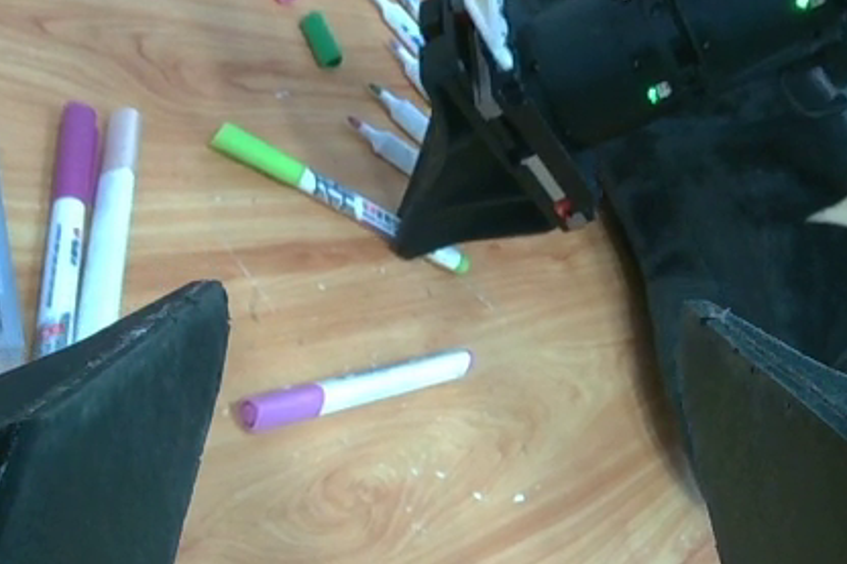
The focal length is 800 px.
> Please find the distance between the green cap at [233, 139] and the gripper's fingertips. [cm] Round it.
21 cm
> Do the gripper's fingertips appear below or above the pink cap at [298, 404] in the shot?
above
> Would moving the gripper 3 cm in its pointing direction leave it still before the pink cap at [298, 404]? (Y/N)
Y
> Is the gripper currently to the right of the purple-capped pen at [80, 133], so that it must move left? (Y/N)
Y
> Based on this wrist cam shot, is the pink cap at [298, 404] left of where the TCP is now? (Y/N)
Y
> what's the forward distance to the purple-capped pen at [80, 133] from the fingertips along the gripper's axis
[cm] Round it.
12 cm
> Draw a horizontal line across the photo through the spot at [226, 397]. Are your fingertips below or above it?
above
